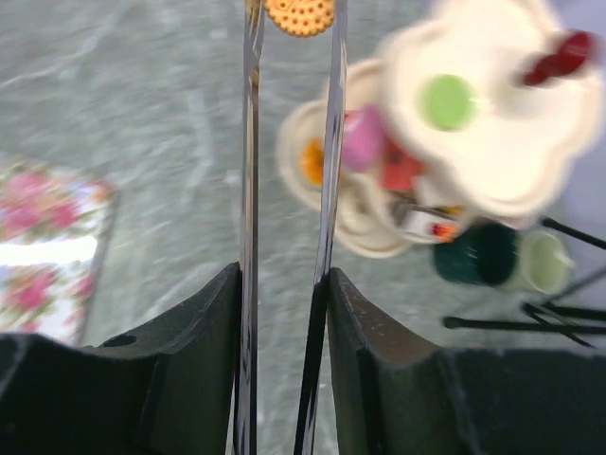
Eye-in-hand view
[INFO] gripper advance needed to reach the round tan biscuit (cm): 8.9
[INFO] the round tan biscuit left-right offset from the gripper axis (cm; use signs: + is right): 0.4
